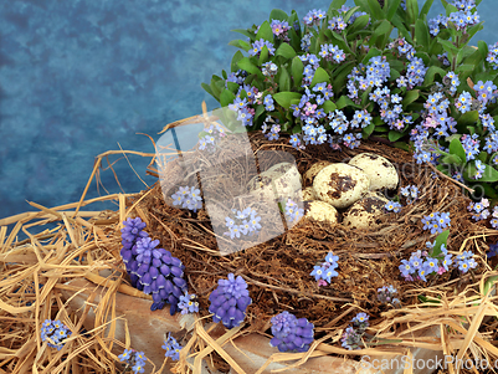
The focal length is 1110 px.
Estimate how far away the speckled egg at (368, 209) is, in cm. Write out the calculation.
Opposite edges: (350, 227), (382, 195)
True size: about 2.5 cm
Apparent size = sqrt((382 - 350)^2 + (227 - 195)^2) = 45 px
Distance = focal length * true size / apparent size = 1110 * 2.5 / 45 = 61.7 cm
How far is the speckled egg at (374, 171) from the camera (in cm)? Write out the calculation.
Opposite edges: (362, 153), (391, 189)
True size: about 2.7 cm
Apparent size = sqrt((391 - 362)^2 + (189 - 153)^2) = 46 px
Distance = focal length * true size / apparent size = 1110 * 2.7 / 46 = 65.2 cm
